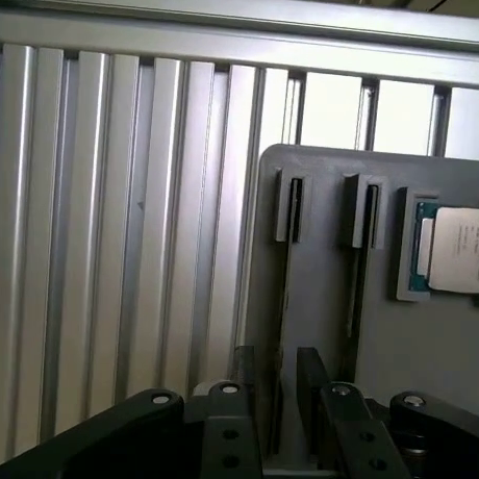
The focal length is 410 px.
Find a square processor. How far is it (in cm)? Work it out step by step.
Location: (464, 245)
Edge pixels: (461, 293), (467, 208)
Size in the image = sqrt((467 - 461)**2 + (293 - 208)**2) = 85 px
True size ~ 4.3 cm
Distance = focal length * true size / size in the image = 410 * 4.3 / 85 = 20.7 cm
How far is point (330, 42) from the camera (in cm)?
22.3
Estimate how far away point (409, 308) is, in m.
0.22
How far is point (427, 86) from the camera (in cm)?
22.0
